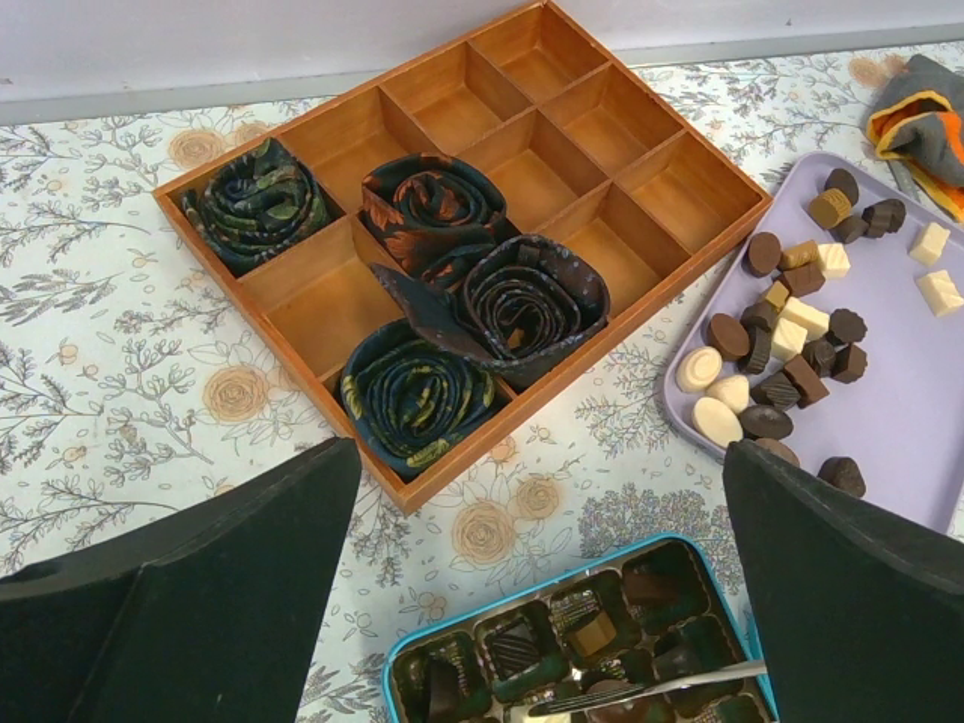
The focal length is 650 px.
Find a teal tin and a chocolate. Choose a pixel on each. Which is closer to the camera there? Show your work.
Teal tin: at (683, 628), depth ≈ 36.0 cm
Chocolate: at (728, 335), depth ≈ 46.4 cm
Compare the depths: 36.0 < 46.4
Answer: teal tin
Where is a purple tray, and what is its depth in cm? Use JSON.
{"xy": [896, 420], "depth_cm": 47.7}
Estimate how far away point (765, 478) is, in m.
0.12
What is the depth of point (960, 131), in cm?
55.0
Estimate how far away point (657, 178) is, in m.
0.53
